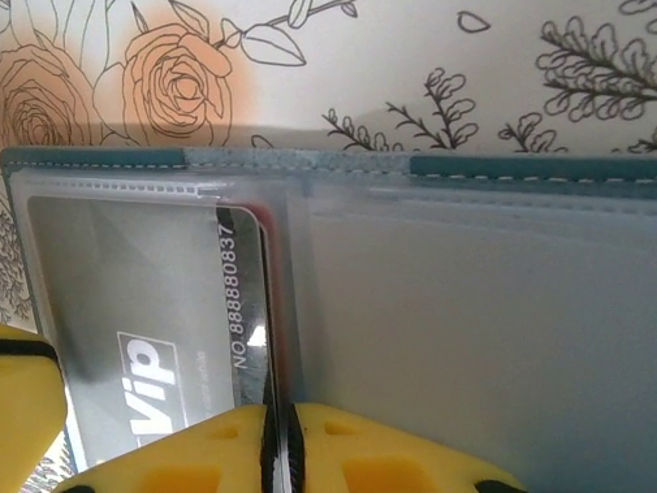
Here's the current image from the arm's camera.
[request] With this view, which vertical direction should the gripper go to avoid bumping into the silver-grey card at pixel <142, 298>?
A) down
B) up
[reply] A)
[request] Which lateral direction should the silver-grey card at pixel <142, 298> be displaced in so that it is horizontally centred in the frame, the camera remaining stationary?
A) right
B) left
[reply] A)
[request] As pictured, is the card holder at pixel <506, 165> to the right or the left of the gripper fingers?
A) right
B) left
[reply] A)
